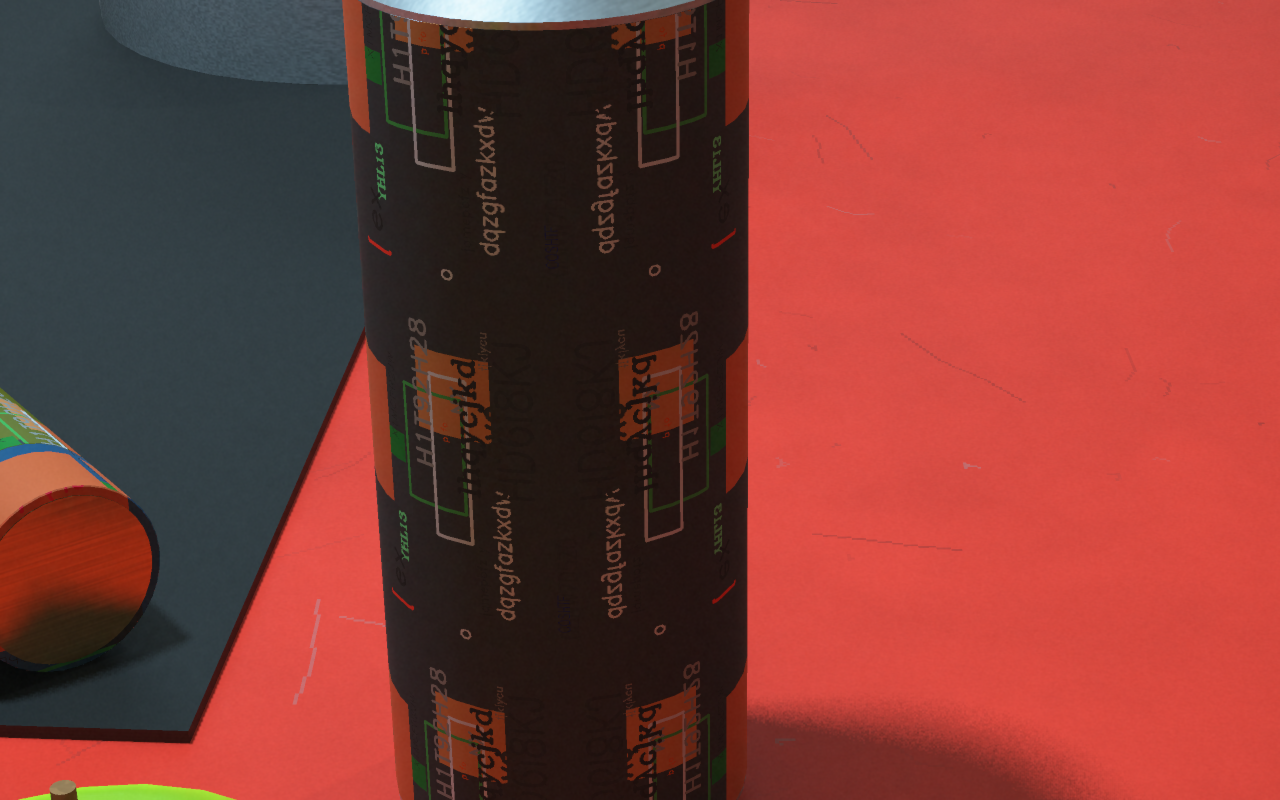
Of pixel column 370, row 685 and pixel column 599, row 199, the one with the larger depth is pixel column 370, row 685.
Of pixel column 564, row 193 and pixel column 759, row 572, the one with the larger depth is pixel column 759, row 572.
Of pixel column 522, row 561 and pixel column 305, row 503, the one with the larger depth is pixel column 305, row 503.
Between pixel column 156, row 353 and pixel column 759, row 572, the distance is 15 cm.
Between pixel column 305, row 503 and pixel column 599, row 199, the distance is 17 cm.
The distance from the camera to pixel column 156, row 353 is 53 cm.
